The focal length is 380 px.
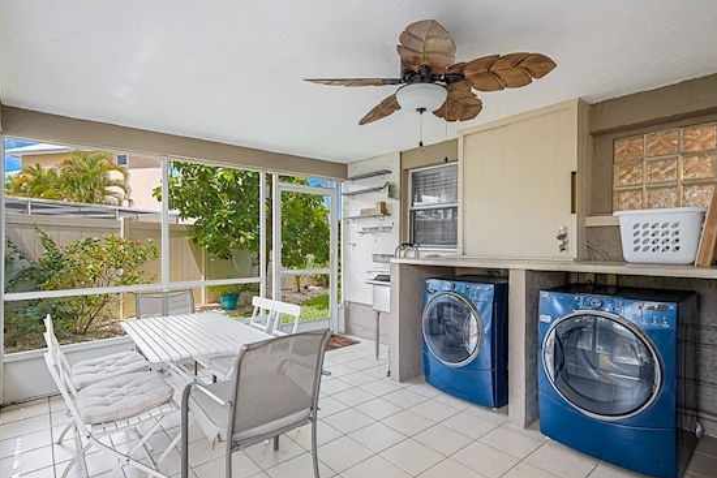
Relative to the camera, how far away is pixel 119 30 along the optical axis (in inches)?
80.9

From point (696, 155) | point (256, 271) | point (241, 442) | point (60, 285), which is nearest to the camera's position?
point (241, 442)

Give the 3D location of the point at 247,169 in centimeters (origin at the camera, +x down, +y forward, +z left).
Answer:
(-84, 466, 136)

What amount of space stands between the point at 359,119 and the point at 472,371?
2.41 metres

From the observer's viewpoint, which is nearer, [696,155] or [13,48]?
[13,48]

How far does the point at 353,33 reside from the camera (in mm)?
2102

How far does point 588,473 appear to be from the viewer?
2.23 metres

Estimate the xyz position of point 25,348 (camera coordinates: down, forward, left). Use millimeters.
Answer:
(966, 3300, 2936)

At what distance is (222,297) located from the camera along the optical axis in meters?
4.63

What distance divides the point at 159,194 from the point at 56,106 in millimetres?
1171

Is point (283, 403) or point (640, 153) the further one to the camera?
point (640, 153)

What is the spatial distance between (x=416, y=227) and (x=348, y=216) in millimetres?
1086

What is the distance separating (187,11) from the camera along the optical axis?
1896mm

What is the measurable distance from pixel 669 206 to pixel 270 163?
393cm

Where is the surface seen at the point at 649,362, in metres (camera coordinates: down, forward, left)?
(0.69, 2.14, -1.61)

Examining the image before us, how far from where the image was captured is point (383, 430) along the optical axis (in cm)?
272

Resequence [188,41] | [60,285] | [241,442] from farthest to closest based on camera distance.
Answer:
[60,285], [188,41], [241,442]

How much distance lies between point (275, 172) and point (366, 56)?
2722 millimetres

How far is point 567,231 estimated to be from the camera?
318 centimetres

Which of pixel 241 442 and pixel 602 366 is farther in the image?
pixel 602 366

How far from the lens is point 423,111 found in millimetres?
2123

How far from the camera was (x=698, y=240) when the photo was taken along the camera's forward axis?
7.51 ft

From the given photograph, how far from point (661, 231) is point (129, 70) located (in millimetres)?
3547
